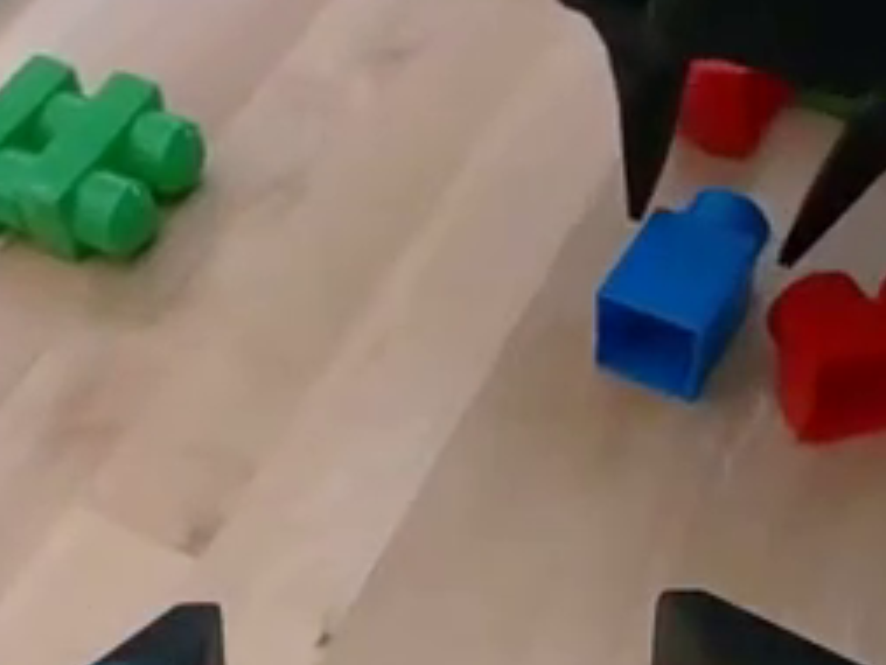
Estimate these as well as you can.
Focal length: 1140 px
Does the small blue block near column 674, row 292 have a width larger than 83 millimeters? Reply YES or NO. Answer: NO
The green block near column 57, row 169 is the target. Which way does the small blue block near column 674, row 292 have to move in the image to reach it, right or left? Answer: left
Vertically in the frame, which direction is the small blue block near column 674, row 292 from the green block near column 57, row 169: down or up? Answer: down
